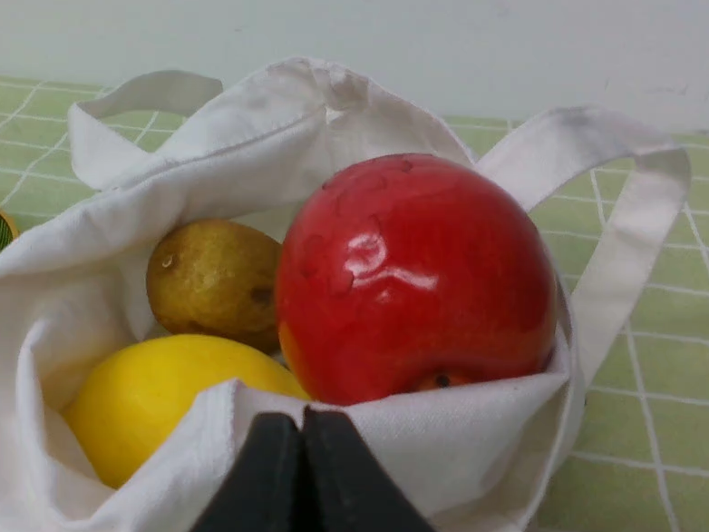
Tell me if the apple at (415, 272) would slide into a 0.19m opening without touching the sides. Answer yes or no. Yes.
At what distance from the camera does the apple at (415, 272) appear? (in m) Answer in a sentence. The z-distance from the camera to the apple at (415, 272) is 0.217m.
